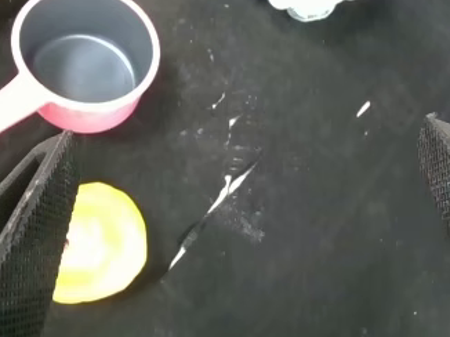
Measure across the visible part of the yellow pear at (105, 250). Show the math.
Real size ≈ 6.2 cm
Edges: (94, 300), (120, 190)
Size in pixels = √((120 - 94)² + (300 - 190)²) = 113 px
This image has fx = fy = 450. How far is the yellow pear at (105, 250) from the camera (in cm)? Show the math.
Depth = focal length · real size / size in pixels = 450 · 6.2 / 113 = 24.7 cm
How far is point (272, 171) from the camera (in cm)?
35.1
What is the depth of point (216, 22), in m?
0.38
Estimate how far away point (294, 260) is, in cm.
33.4
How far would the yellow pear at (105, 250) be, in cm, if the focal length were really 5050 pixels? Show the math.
Depth = focal length · real size / size in pixels = 5050 · 6.2 / 113 = 277.1 cm
